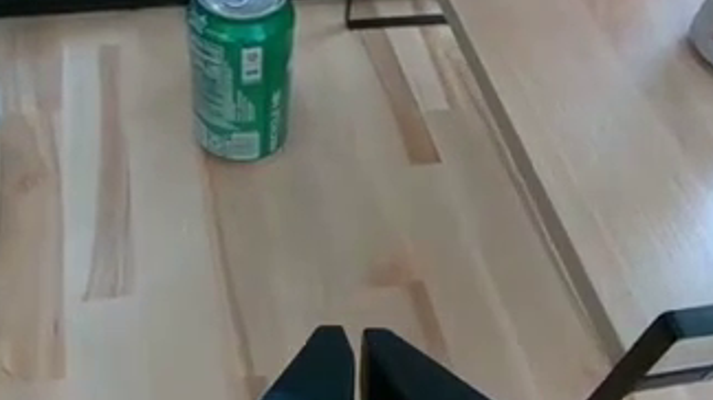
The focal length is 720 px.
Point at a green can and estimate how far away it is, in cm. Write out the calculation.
Position in the image: (240, 9)
Opposite edges: (192, 60), (289, 60)
Apparent size = 289 − 192 = 97 px
Physical size ≈ 5.8 cm
Depth = focal length × physical size ÷ apparent size = 720 × 5.8 ÷ 97 = 43.1 cm
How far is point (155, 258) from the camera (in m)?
0.45
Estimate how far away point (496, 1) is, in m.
0.39
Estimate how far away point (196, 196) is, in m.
0.48
